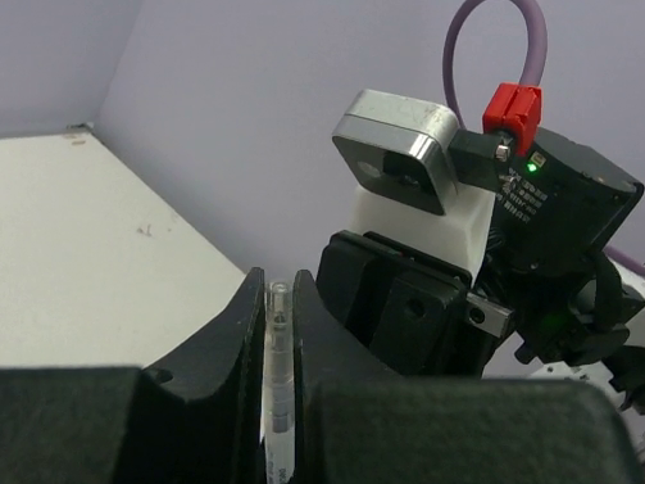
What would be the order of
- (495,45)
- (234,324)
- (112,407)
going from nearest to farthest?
1. (112,407)
2. (234,324)
3. (495,45)

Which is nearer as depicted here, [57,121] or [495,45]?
[495,45]

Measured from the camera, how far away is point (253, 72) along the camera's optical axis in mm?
801

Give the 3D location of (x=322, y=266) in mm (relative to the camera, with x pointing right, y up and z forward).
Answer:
(0, -10, 200)

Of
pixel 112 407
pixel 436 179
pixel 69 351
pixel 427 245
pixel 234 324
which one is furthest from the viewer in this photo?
pixel 69 351

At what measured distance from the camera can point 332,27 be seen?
734 millimetres

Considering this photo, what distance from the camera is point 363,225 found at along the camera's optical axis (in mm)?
209

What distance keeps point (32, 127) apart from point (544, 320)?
86.8 centimetres

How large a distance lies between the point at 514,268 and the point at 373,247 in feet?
0.291

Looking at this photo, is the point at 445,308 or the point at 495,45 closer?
the point at 445,308

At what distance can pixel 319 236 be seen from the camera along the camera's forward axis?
82.3cm

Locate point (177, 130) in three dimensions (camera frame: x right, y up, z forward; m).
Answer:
(-0.261, 0.201, 0.883)

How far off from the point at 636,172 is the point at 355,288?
0.593 metres

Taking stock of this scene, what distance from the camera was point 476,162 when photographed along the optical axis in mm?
164

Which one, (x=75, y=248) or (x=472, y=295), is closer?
(x=472, y=295)

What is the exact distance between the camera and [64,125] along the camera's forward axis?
89.5cm

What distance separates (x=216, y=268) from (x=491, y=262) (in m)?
0.606

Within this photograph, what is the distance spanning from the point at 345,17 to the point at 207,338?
0.722m

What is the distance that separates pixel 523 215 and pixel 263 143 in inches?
25.14

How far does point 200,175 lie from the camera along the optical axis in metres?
0.885

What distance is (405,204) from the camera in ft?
0.635

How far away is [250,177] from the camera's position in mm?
847

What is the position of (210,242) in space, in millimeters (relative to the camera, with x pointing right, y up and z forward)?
(-204, 0, 908)
